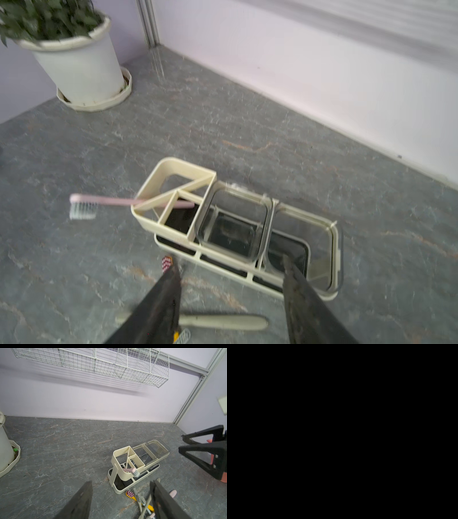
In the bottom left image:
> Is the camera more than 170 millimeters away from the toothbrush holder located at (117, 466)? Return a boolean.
True
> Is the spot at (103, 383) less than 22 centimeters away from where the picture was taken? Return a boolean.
False
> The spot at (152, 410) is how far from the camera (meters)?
Roughly 0.716 meters.
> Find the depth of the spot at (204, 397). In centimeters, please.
Roughly 64.6 centimeters.
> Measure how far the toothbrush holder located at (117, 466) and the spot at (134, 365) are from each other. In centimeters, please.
Roughly 50.0 centimeters.
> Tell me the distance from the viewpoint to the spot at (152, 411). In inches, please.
Roughly 28.5 inches.
